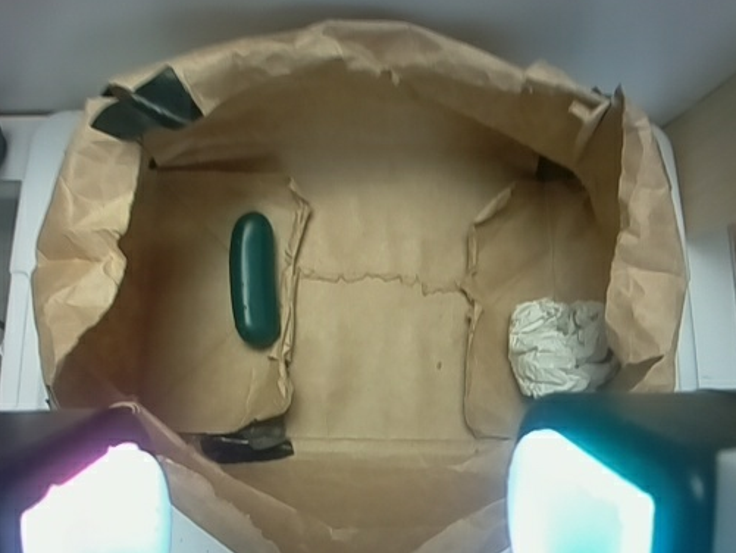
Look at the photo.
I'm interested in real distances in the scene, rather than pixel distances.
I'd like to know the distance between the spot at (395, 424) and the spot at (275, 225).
About 0.137 m.
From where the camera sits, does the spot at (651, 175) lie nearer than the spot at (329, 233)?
yes
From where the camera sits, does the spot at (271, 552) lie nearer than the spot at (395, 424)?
yes
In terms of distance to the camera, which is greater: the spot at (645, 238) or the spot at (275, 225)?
The spot at (275, 225) lies farther out.
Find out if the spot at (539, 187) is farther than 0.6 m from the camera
no
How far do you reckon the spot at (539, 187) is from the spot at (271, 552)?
approx 0.253 m
